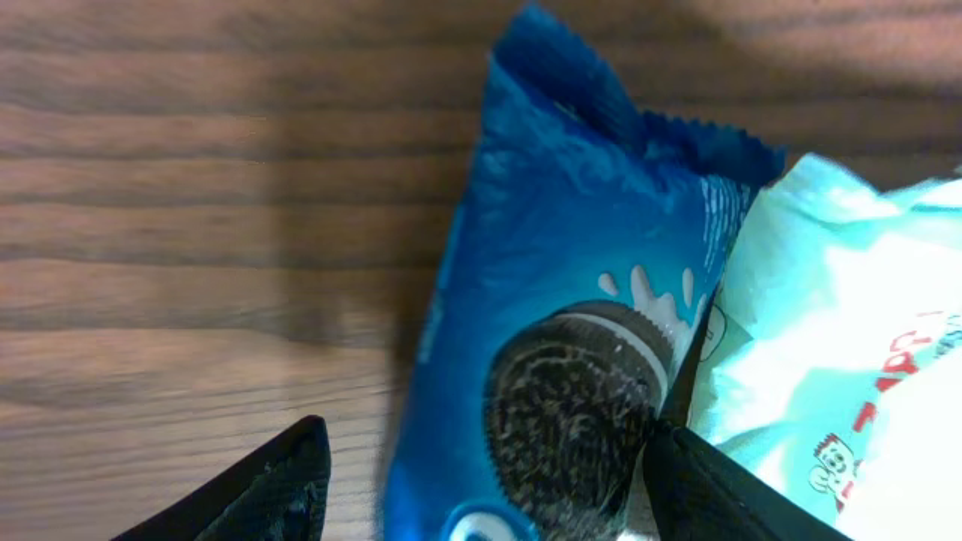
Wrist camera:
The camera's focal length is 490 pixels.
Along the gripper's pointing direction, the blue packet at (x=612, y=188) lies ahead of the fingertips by 0.007m.
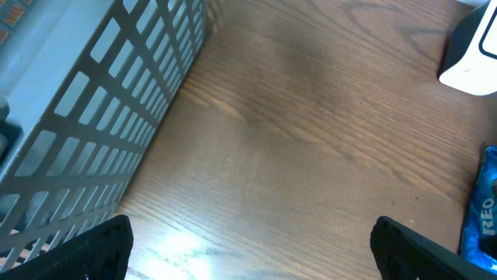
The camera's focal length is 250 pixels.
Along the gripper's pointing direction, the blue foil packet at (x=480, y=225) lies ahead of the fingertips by 0.202m.
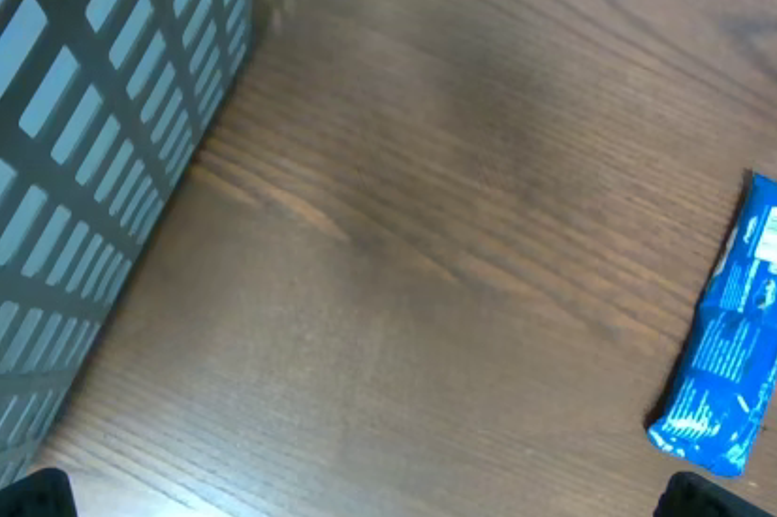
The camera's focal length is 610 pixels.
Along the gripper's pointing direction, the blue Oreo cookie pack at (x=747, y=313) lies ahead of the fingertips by 0.257m.
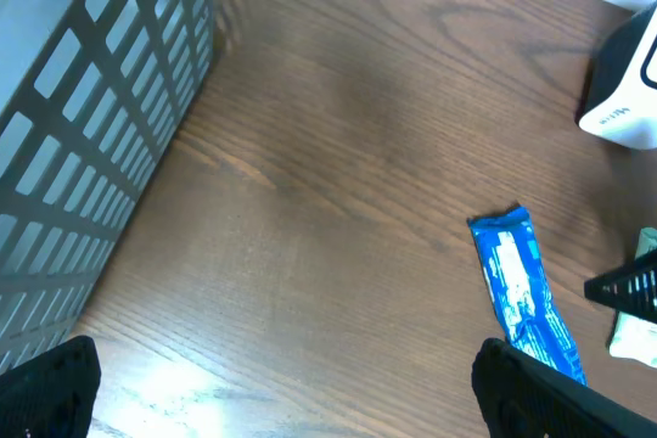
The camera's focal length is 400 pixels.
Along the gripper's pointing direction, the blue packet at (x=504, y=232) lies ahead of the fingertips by 0.270m.
